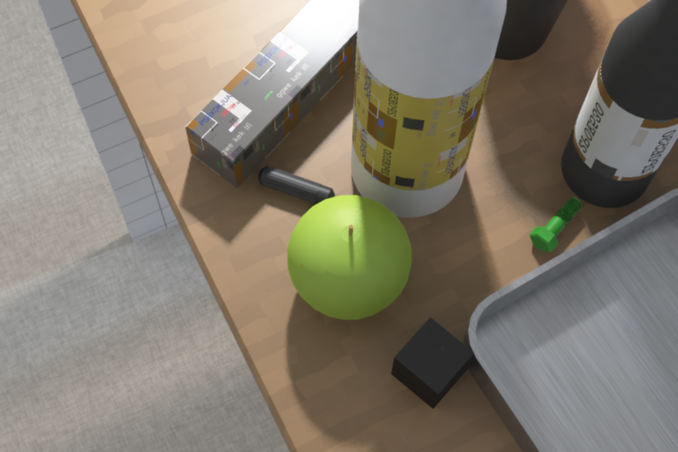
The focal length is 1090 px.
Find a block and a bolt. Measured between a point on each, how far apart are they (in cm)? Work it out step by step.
Block: at (431, 362), depth ≈ 63.9 cm
Bolt: at (554, 226), depth ≈ 70.0 cm
Offset across the image ≈ 11.6 cm
Depth offset = 70.0 − 63.9 = 6.1 cm
Total distance = √(offset across the image² + depth offset²) = √(11.6² + 6.1²) = 13.1 cm
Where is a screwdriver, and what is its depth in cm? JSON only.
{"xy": [294, 185], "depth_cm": 70.8}
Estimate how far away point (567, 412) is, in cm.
65.9
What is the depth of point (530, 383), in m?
0.666
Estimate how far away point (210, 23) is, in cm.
77.6
